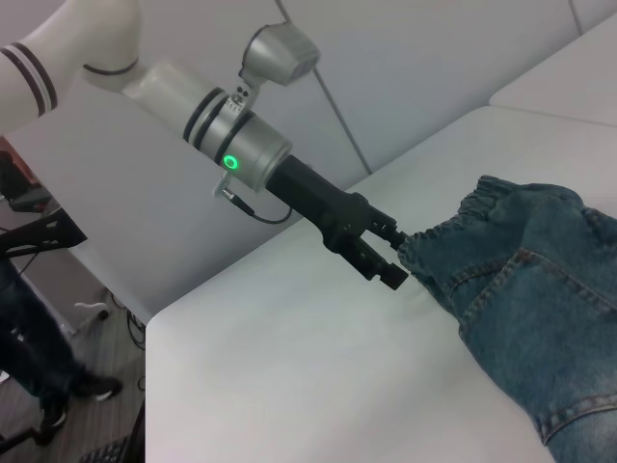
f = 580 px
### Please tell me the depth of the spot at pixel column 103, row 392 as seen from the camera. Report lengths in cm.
210.8 cm.

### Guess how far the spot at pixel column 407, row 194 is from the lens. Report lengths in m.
0.757 m.

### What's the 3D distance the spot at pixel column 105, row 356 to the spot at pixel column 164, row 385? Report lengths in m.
1.929 m.

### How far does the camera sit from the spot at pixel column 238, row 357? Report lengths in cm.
63.2 cm.

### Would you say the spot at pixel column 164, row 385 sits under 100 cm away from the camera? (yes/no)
Yes.

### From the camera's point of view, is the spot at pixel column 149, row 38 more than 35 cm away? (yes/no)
Yes.

